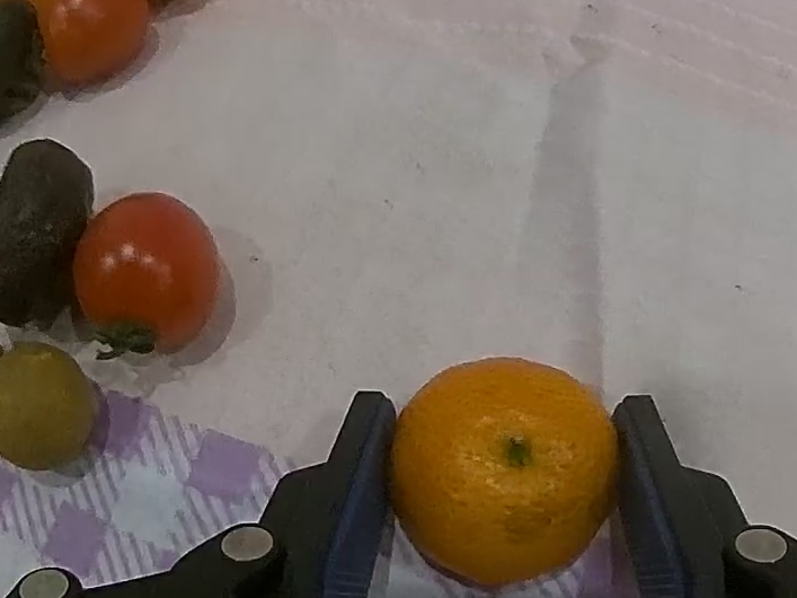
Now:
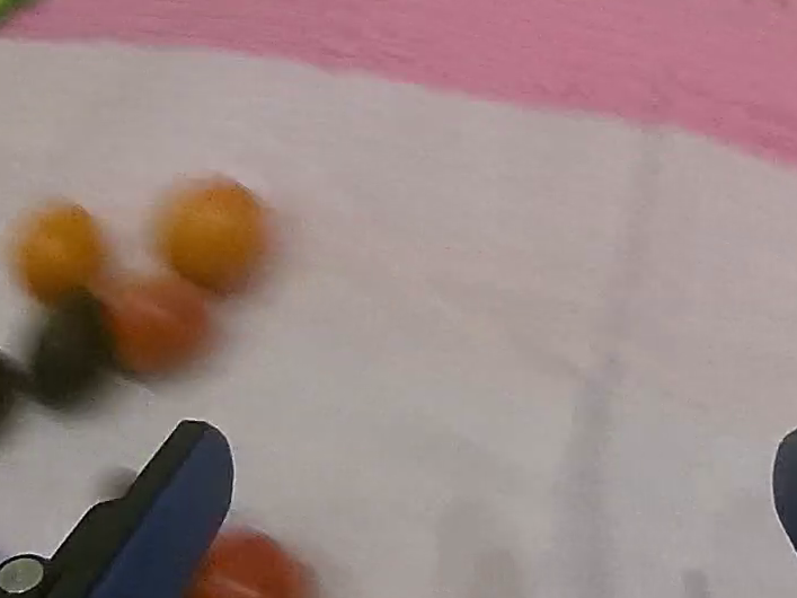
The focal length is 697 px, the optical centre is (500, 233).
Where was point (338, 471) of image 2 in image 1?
[271, 158]
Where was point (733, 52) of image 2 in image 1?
out of view
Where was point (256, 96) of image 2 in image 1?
out of view
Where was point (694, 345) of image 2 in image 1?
[684, 52]
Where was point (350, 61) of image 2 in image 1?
out of view
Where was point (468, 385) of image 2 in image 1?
[426, 74]
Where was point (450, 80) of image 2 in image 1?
out of view
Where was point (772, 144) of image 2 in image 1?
out of view
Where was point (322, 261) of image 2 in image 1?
out of view
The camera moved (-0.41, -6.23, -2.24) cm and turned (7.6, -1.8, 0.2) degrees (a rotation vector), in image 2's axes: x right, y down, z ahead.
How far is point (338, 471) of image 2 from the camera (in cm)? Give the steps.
In image 1: (271, 158)
Lens distortion: too large to triangulate
Estimated depth ~ 18.2 cm
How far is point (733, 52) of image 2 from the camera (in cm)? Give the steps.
In image 1: out of view, so can't triangulate
Estimated depth ~ 32.6 cm
